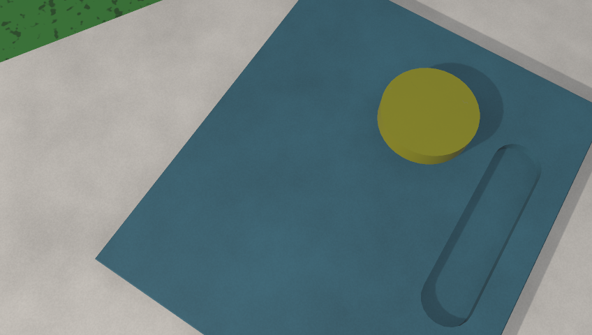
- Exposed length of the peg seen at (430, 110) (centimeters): 1.0
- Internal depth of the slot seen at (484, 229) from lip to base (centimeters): 0.5
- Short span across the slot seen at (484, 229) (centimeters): 2.3
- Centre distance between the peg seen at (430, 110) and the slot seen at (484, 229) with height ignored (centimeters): 6.0
